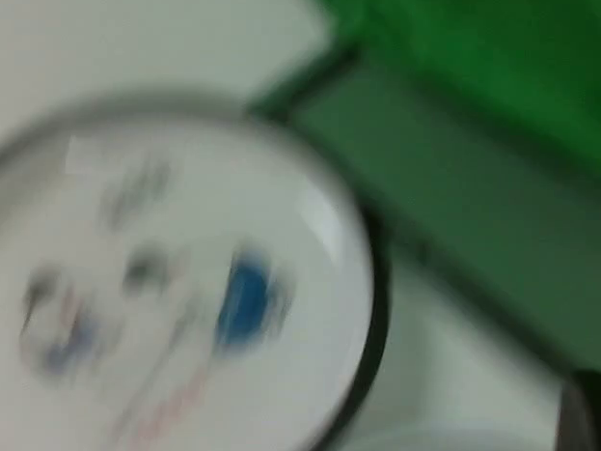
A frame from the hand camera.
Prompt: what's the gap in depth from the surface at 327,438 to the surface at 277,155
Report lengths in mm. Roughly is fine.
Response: About 70 mm further away.

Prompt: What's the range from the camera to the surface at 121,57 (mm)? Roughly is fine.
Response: Depth: 404 mm.

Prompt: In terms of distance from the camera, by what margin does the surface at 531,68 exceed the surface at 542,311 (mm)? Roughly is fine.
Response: It's 60 mm deeper.

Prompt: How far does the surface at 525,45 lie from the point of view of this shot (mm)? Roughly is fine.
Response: It's about 408 mm away.

